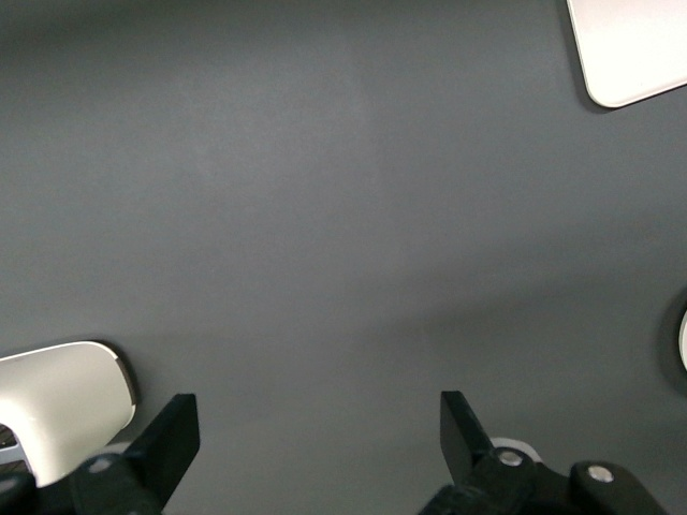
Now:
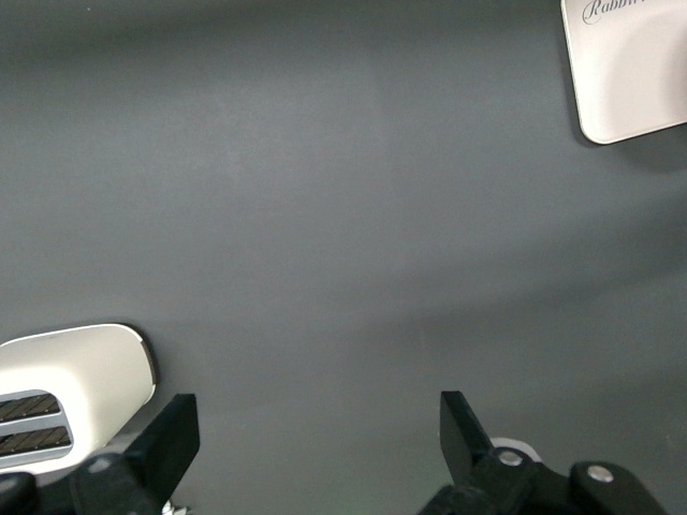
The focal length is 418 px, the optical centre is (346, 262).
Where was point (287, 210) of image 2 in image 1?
[265, 206]
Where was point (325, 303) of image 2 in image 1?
[314, 305]
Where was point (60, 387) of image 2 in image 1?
[18, 419]
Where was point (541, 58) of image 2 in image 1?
[537, 15]
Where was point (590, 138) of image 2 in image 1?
[598, 102]
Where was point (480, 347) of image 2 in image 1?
[489, 343]
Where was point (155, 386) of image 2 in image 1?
[135, 407]
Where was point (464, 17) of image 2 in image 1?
out of view
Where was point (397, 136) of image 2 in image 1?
[381, 115]
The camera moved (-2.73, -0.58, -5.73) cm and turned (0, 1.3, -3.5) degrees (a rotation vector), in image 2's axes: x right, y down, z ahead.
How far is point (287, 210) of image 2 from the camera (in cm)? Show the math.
In image 1: (265, 206)
Lens distortion: small
Without the rotation = (265, 206) rotated by (0, -1.3, 3.5) degrees = (259, 201)
Shift in x = 259 - 287 = -28 px
Pixels from centre = 259 - 346 = -87 px
Depth = (focal length * move right - pixels from centre * move ahead) / shift = (418 * (-2.73) - (-87) * (-5.73)) / (-28) = (-1141.14 - 498.51) / (-28) = -1639.65 / (-28) = 58.6 cm
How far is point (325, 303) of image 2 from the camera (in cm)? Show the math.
In image 1: (314, 305)
Lens distortion: small
Without the rotation = (314, 305) rotated by (0, -1.3, 3.5) degrees = (302, 303)
Shift in x = 302 - 325 = -23 px
Pixels from centre = 302 - 346 = -44 px
Depth = (focal length * move right - pixels from centre * move ahead) / shift = (418 * (-2.73) - (-44) * (-5.73)) / (-23) = (-1141.14 - 252.12) / (-23) = -1393.26 / (-23) = 60.6 cm
